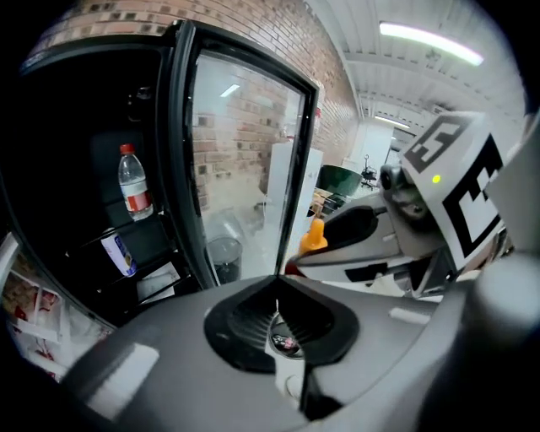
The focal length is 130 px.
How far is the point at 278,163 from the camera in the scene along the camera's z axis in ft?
1.242

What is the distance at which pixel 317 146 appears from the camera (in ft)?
5.165

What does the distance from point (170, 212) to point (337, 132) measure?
272.6 centimetres

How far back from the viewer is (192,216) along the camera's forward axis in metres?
0.208

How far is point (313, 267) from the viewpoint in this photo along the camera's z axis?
0.362 feet

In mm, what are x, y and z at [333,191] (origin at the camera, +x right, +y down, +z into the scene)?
(976, -397, 1937)

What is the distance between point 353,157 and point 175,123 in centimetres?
505.9

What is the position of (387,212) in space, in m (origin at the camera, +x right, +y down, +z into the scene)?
(0.104, -0.003, 0.093)

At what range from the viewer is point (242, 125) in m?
0.239

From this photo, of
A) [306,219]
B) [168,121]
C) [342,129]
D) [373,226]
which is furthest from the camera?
[342,129]

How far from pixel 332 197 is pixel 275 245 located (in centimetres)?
102.9

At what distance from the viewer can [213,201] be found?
269mm

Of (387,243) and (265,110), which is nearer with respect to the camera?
(387,243)

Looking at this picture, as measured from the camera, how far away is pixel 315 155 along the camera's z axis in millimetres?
796

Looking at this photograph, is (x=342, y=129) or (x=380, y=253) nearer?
(x=380, y=253)

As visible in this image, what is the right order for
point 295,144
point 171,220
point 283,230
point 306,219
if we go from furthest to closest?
point 306,219, point 283,230, point 295,144, point 171,220

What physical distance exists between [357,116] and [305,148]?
4.639 metres

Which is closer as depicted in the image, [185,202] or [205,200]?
[185,202]

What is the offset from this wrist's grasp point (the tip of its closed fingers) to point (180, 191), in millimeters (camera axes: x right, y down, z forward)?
(-156, -91, 67)

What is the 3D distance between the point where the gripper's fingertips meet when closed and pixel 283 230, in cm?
42.2

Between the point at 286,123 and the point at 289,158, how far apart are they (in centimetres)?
11.0

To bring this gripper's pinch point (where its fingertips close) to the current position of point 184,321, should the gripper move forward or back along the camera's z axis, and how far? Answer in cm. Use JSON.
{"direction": "back", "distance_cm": 7.4}

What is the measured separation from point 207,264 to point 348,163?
14.003ft

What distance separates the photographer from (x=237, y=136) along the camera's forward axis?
0.802 ft

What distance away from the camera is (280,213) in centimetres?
52.7

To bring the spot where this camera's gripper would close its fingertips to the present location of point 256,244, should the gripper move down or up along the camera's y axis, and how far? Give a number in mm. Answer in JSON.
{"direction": "down", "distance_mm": 57}

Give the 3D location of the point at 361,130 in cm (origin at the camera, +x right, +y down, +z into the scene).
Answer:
(309.9, -300.6, 346.8)
